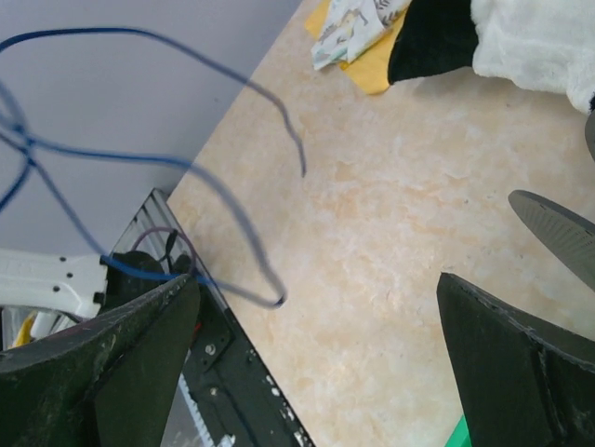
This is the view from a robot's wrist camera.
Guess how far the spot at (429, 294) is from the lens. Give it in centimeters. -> Roughly 38.8 cm
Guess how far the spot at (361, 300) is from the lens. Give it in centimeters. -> Roughly 43.6 cm
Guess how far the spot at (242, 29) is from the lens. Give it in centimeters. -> Roughly 73.8 cm
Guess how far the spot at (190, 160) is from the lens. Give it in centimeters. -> Roughly 82.2 cm
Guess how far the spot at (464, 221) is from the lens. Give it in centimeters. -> Roughly 38.8 cm
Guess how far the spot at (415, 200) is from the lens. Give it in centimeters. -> Roughly 43.2 cm
